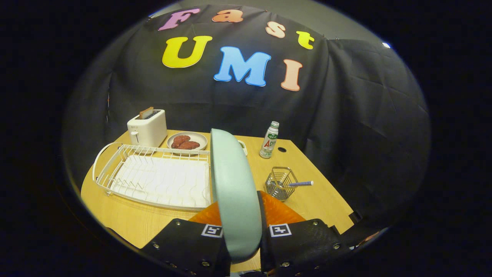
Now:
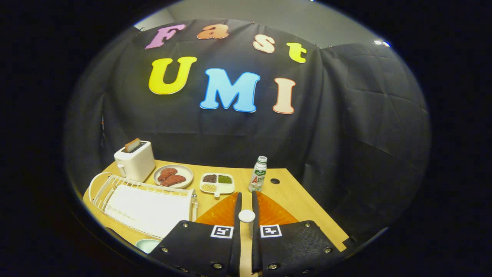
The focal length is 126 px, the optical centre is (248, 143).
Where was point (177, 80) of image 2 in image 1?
[192, 56]
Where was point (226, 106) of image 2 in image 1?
[238, 79]
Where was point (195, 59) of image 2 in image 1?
[210, 38]
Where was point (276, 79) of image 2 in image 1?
[285, 60]
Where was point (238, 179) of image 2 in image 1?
[249, 145]
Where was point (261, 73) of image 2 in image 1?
[272, 54]
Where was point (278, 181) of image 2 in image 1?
[285, 150]
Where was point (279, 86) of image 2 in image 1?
[287, 66]
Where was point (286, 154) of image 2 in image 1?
[291, 127]
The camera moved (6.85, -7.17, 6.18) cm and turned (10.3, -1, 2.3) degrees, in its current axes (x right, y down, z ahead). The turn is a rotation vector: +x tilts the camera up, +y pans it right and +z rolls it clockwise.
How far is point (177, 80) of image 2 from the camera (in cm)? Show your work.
In image 1: (192, 56)
Lens distortion: too large to triangulate
Depth by eye ≈ 58.4 cm
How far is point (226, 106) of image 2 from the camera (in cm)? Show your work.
In image 1: (238, 79)
Lens distortion: too large to triangulate
Depth by eye ≈ 72.7 cm
